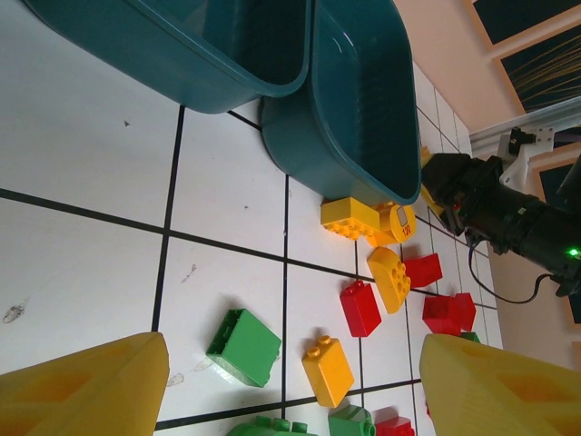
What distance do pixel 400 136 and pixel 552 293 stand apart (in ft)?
1.763

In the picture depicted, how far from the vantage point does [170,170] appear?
0.708ft

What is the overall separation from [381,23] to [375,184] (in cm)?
23.5

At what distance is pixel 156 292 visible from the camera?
7.64 inches

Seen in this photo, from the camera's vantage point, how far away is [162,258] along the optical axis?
0.201 meters

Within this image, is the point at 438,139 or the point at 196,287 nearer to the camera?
the point at 196,287

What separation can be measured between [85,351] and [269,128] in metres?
0.216

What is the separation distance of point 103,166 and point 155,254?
54 mm

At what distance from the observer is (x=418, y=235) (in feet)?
1.547

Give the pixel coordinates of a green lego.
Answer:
[243, 347]

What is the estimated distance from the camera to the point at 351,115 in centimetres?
39.6

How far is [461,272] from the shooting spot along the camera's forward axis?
57.1cm

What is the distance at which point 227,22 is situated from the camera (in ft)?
0.906

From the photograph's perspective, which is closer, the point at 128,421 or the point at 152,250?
the point at 128,421

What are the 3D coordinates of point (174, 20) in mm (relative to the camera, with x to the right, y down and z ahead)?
(-49, -86, 154)

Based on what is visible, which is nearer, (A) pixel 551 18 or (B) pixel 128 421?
(B) pixel 128 421

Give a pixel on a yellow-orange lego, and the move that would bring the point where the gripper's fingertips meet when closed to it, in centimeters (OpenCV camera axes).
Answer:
(328, 370), offset (2.7, 7.5, 16.8)

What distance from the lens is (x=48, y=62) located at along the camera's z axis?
0.579 ft

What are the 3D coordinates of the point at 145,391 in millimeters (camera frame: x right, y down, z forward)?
(-32, 39, 81)
